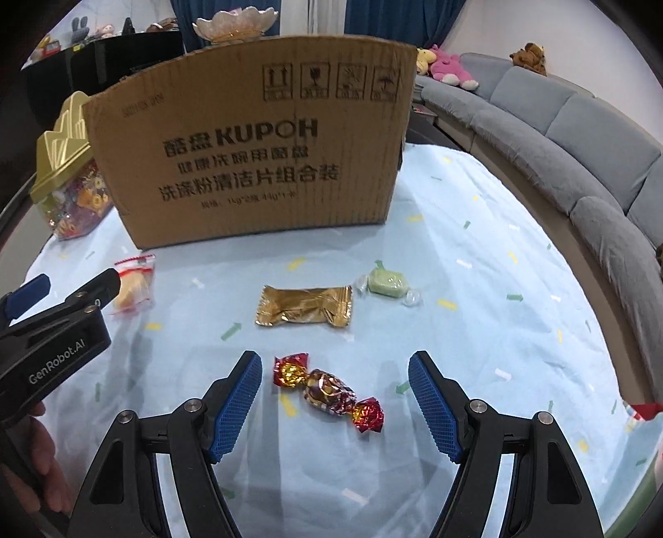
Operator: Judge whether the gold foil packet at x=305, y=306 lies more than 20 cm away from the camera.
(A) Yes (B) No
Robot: (B)
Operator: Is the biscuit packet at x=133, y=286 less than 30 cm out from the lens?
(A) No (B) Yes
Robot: (B)
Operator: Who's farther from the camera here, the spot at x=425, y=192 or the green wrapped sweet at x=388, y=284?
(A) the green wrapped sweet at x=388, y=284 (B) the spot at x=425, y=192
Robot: (B)
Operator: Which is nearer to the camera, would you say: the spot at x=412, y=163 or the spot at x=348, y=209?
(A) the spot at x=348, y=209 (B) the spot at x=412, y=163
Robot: (A)
